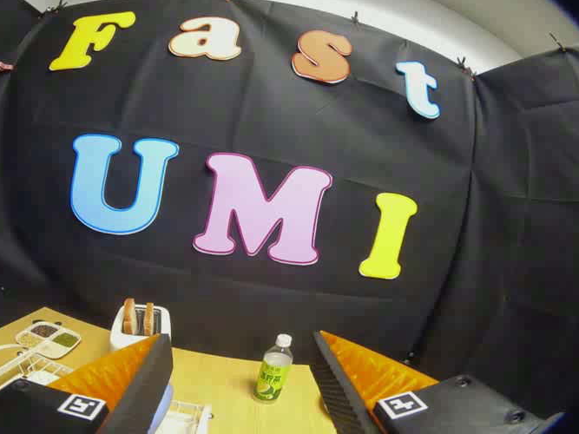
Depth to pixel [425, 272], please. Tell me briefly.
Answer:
Its depth is about 87.5 centimetres.
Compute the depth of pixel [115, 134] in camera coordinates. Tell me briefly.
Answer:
64.9 centimetres or so.
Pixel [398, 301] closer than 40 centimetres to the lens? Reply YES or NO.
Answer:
NO
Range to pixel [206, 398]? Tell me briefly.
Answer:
Around 45.5 centimetres.
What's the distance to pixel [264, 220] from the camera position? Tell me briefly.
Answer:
74.0 centimetres.
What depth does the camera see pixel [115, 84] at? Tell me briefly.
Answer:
About 63.8 centimetres from the camera.
